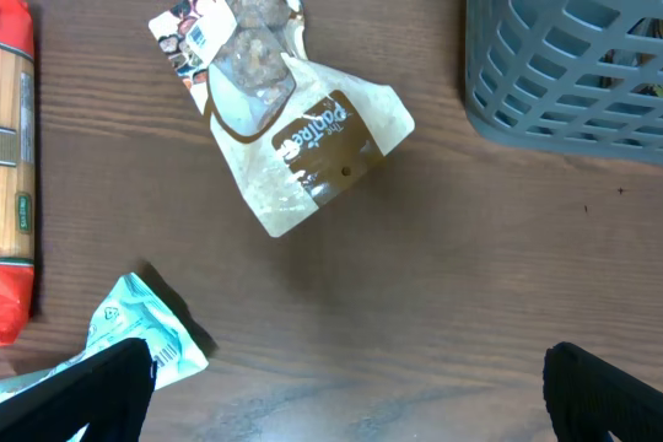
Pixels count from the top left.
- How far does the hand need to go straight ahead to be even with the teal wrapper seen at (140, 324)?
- approximately 5.3in
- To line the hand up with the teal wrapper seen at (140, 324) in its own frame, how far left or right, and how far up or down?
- 5.5in to the left, 4.1in down
